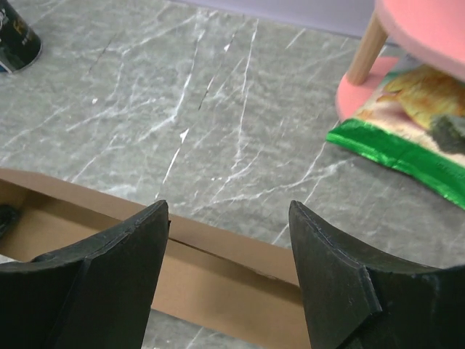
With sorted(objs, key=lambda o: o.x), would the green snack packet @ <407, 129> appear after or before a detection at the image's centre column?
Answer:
after
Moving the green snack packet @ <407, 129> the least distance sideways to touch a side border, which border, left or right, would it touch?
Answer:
right
